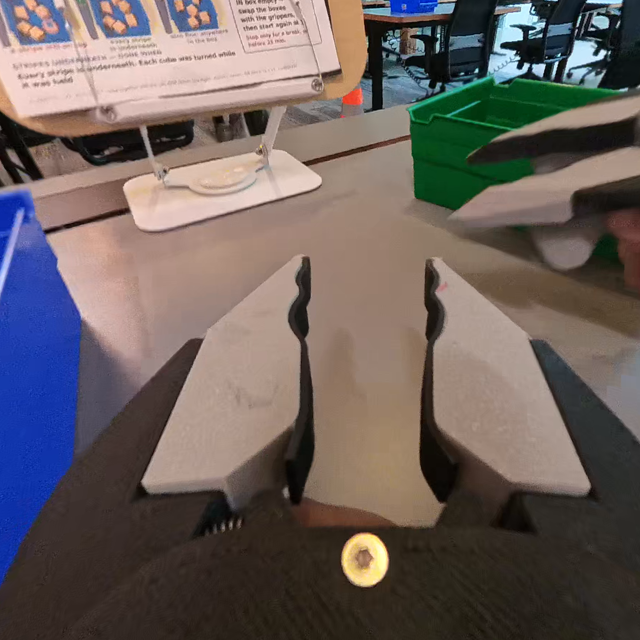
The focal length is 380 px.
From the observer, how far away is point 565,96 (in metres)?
0.42

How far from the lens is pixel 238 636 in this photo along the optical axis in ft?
0.16

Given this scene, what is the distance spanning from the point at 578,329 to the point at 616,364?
37 mm

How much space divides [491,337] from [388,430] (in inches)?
6.15

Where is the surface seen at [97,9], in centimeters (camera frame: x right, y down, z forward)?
(-17.4, -25.0, 31.5)

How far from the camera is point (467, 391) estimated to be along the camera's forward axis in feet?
0.25

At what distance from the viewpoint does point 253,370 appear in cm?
8.7

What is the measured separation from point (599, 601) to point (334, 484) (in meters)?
0.18

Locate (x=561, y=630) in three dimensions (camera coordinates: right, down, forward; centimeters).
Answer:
(2.8, 3.6, 4.3)

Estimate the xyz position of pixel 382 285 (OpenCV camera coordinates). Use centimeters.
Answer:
(5.9, -3.2, 33.2)

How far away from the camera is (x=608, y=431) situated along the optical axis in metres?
0.07

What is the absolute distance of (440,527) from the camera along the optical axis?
56 millimetres

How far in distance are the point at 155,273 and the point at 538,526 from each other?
37.8 centimetres

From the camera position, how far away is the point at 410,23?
7.765 feet

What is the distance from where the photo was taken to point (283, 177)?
51.3cm

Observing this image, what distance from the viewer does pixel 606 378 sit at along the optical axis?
0.24m
